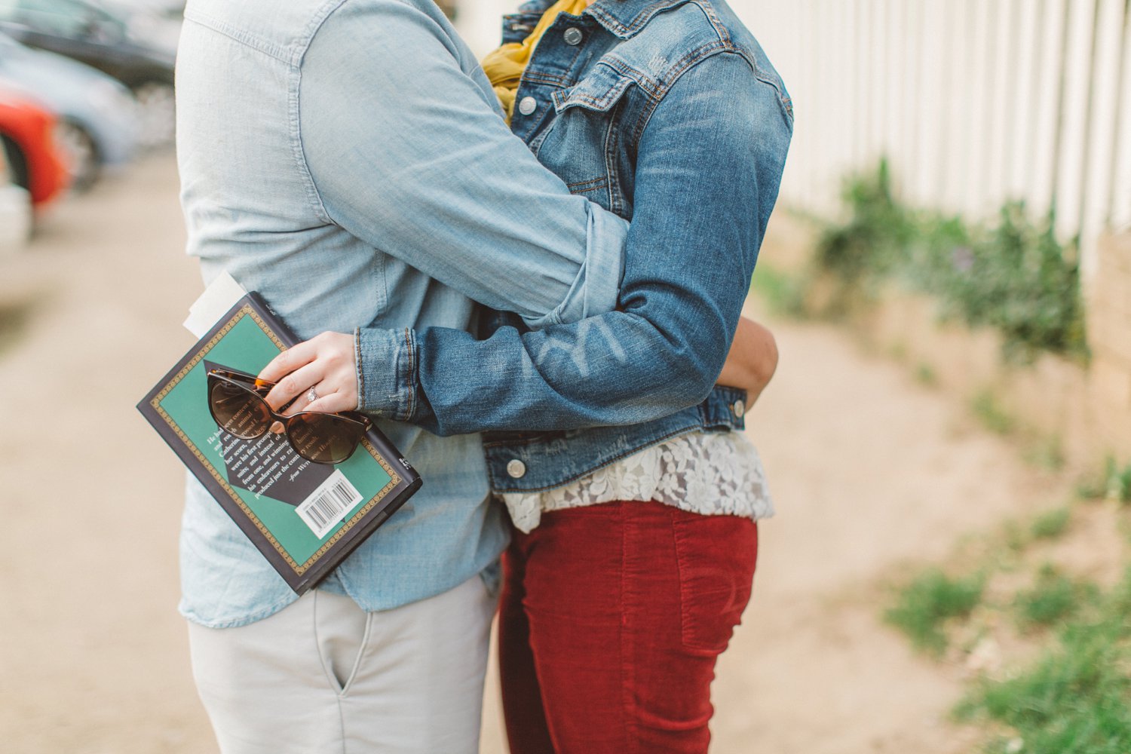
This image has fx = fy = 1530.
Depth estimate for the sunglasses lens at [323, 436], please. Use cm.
130.3 cm

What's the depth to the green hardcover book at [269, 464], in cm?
131.4 cm

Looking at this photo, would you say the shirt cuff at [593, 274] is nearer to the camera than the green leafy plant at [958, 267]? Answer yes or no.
Yes

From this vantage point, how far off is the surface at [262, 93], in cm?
121.7 cm

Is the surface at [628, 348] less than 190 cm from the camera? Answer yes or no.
Yes

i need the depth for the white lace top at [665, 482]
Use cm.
138.7 cm

